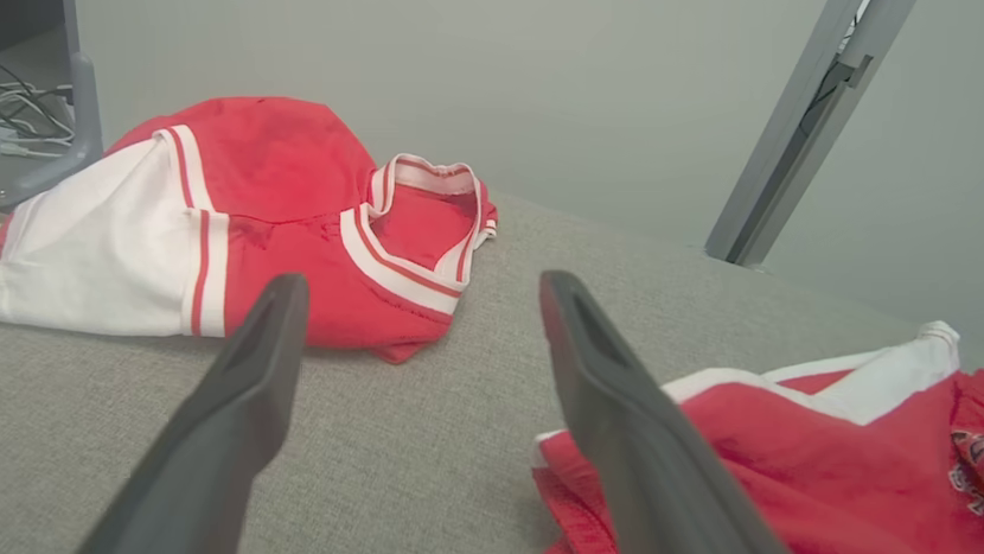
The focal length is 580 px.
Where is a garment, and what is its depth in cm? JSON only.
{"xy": [236, 196], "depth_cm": 30.5}
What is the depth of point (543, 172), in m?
0.723
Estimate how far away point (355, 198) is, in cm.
34.3
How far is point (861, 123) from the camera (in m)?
0.592
